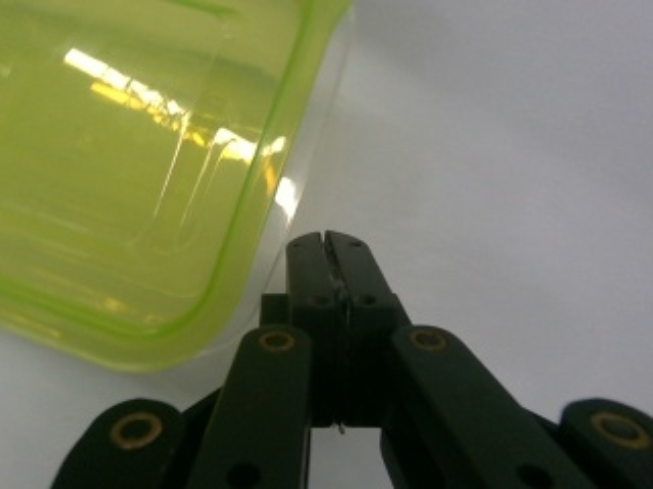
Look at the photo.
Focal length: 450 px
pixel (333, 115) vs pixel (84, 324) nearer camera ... pixel (84, 324)
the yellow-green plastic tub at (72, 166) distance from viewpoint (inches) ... 5.5
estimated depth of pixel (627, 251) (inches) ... 5.8
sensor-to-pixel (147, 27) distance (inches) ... 5.8
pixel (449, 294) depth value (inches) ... 5.7
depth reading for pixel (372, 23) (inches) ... 6.2
